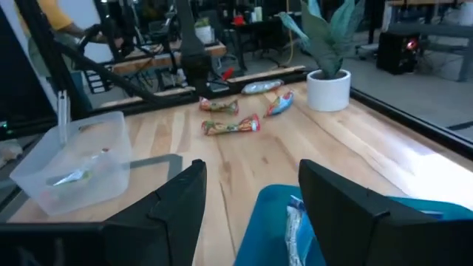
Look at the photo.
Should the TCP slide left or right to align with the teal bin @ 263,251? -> right
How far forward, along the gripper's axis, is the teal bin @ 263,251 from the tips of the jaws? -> 97 mm
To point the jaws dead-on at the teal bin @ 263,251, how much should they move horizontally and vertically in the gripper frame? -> right: 20 mm, down: 151 mm
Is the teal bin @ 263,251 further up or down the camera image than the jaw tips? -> down
